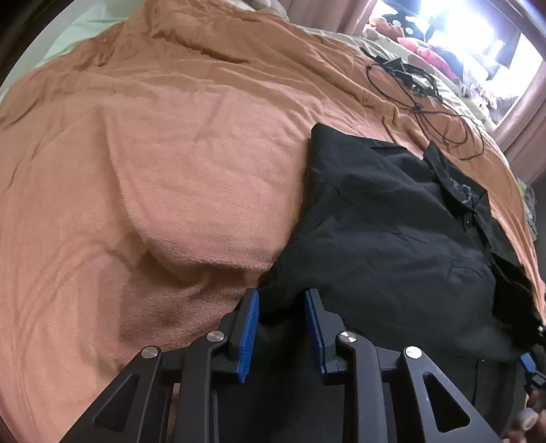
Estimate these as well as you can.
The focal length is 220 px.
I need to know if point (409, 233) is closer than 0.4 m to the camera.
yep

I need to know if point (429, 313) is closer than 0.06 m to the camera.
nope

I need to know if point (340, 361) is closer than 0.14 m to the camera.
yep

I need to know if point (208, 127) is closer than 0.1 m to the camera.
nope

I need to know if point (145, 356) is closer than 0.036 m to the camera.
nope

